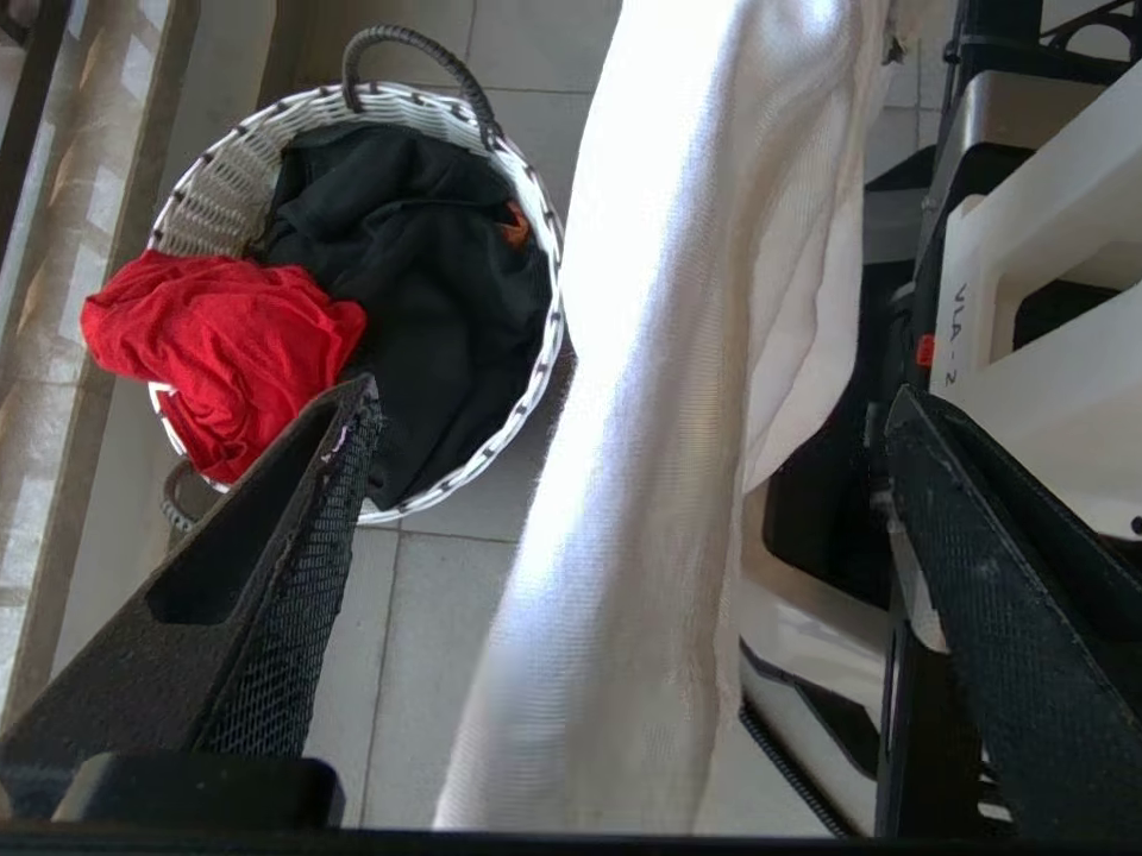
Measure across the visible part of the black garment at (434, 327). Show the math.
Physical size: about 31.2 cm
Opposite edges: (340, 124), (486, 438)
Apparent size = sqrt((486 - 340)^2 + (438 - 124)^2) = 346 px
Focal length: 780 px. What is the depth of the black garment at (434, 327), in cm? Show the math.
Distance from the camera = focal length * physical size / apparent size = 780 * 31.2 / 346 = 70.3 cm
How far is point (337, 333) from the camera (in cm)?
63.4
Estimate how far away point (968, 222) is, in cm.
47.4
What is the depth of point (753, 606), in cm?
68.6
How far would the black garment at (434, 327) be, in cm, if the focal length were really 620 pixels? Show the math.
Distance from the camera = focal length * physical size / apparent size = 620 * 31.2 / 346 = 55.9 cm
